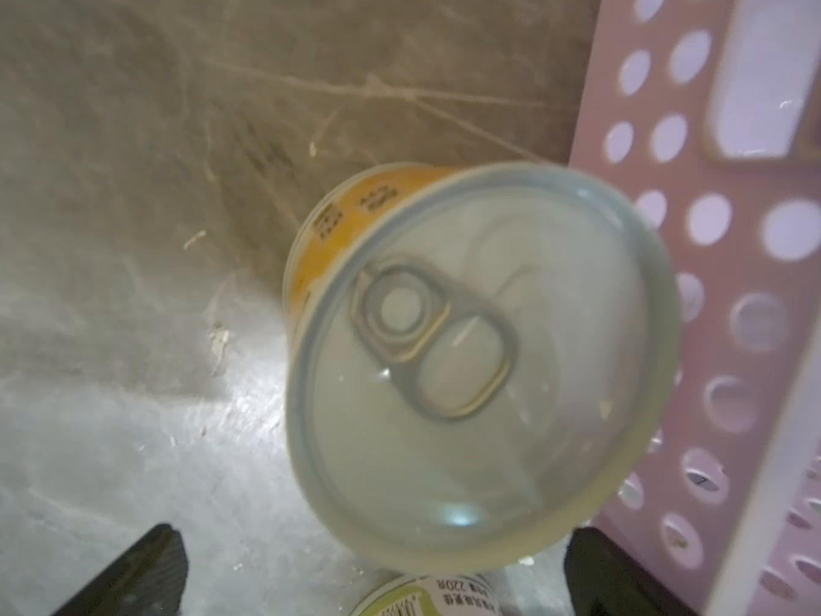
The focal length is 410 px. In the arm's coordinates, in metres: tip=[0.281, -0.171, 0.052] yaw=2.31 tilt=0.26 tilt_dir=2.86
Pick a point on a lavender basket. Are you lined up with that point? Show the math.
Lavender basket: at (731, 280)
Spot straight below the gripper: (337, 428)
Offset right in the picture ≈ 0.059 m
Offset up in the picture ≈ 0.061 m
Picture right, in the arm's axes = (cos(yaw), sin(yaw)) = (cos(2.31), sin(2.31)) = (-0.674, 0.739)
Picture up, in the arm's axes = (-sin(yaw), cos(yaw)) = (-0.739, -0.674)
Move = offset right × picture right + offset up × picture up = 0.059 × (-0.674, 0.739) + 0.061 × (-0.739, -0.674) = (-0.085, 0.002) m
Goal = tip + move = (0.281, -0.171) + (-0.085, 0.002) = (0.196, -0.169) m
Length of the move = √((-0.085)² + 0.002²) = 0.085 m
Lined up (within 0.02 m)? 0.085 ≥ 0.02, so no
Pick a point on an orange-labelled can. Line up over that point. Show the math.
Orange-labelled can: at (479, 356)
Spot straight below the gripper: (337, 428)
Offset right in the picture ≈ 0.018 m
Offset up in the picture ≈ 0.049 m
Picture right, in the arm's axes = (cos(yaw), sin(yaw)) = (cos(2.31), sin(2.31)) = (-0.674, 0.739)
Picture up, in the arm's axes = (-sin(yaw), cos(yaw)) = (-0.739, -0.674)
Move = offset right × picture right + offset up × picture up = 0.018 × (-0.674, 0.739) + 0.049 × (-0.739, -0.674) = (-0.048, -0.020) m
Goal = tip + move = (0.281, -0.171) + (-0.048, -0.020) = (0.233, -0.191) m
Length of the move = √((-0.048)² + (-0.020)²) = 0.052 m
Lined up before moving (within 0.02 m)? 0.052 ≥ 0.02, so no
